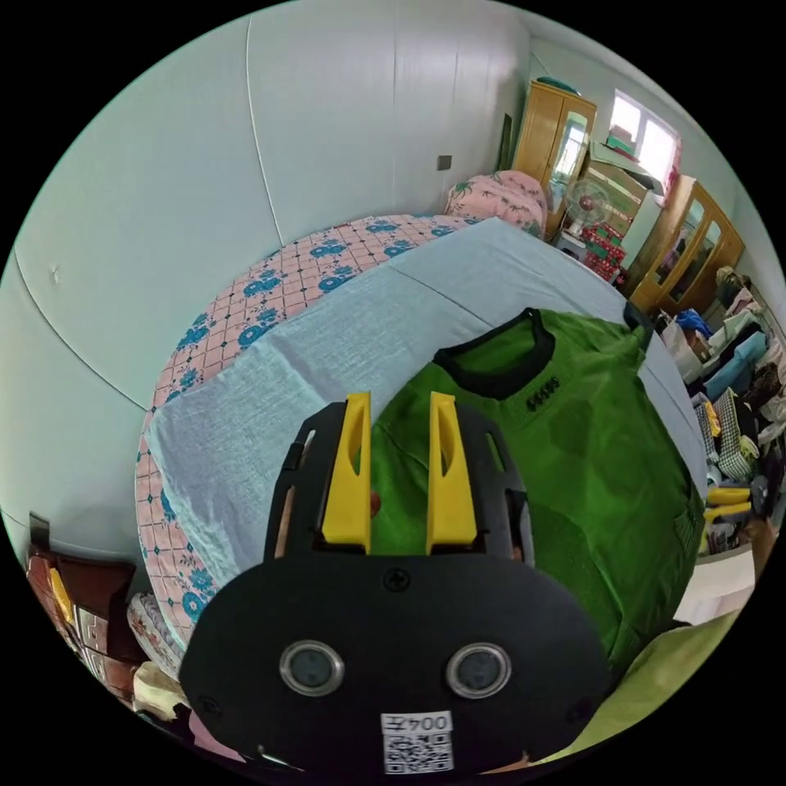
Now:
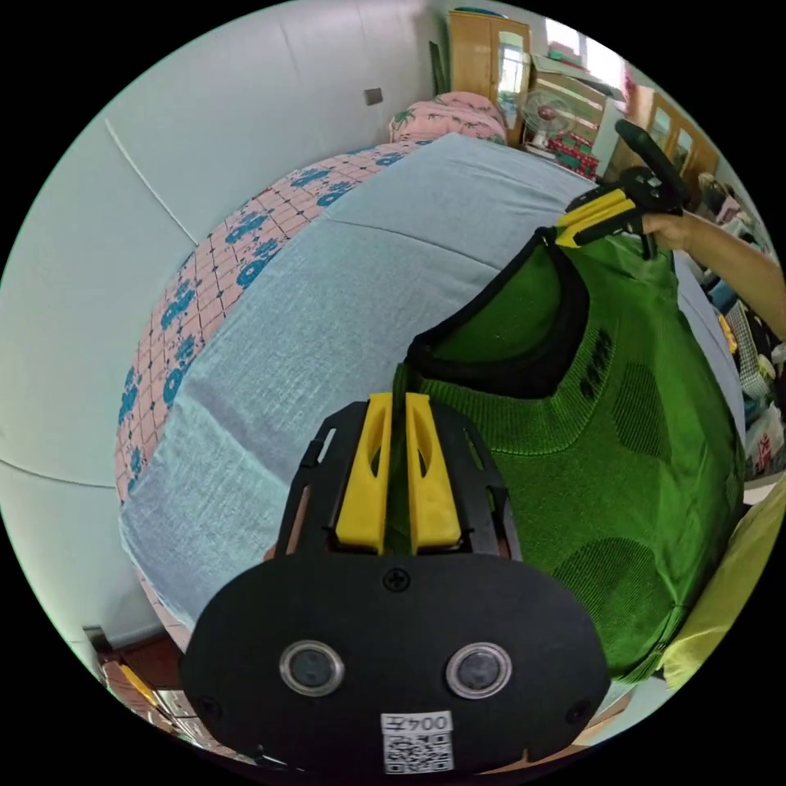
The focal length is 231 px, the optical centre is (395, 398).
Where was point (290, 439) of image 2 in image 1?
[340, 384]
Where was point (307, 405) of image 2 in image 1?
[355, 369]
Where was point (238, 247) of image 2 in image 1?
[321, 262]
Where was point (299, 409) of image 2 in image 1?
[350, 370]
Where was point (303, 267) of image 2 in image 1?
[370, 293]
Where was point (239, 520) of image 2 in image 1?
[281, 428]
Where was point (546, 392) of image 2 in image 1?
[501, 397]
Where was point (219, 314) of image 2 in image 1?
[302, 302]
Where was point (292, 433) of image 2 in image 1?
[342, 382]
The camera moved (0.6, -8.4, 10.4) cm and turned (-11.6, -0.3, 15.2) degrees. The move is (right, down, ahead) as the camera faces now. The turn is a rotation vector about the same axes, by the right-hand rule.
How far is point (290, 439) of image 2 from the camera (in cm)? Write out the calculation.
Same point in image 1: (340, 384)
Lens distortion: small
Without the rotation = (340, 384) rotated by (11.6, 0.3, -15.2) degrees = (332, 352)
Shift in y = 352 − 439 = -87 px
Pixels from centre = 352 − 398 = -46 px
Depth = (focal length × move down − pixels from centre × move ahead) ÷ shift = (231 × (-8.4) − (-46) × 10.4) ÷ (-87) = (-1940.4 − (-478.4)) ÷ (-87) = -1462 ÷ (-87) = 16.8 cm
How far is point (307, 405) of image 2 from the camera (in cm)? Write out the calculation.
Same point in image 1: (355, 369)
Lens distortion: small
Without the rotation = (355, 369) rotated by (11.6, 0.3, -15.2) degrees = (342, 332)
Shift in y = 332 − 405 = -73 px
Pixels from centre = 332 − 398 = -66 px
Depth = (focal length × move down − pixels from centre × move ahead) ÷ shift = (231 × (-8.4) − (-66) × 10.4) ÷ (-73) = (-1940.4 − (-686.4)) ÷ (-73) = -1254 ÷ (-73) = 17.2 cm
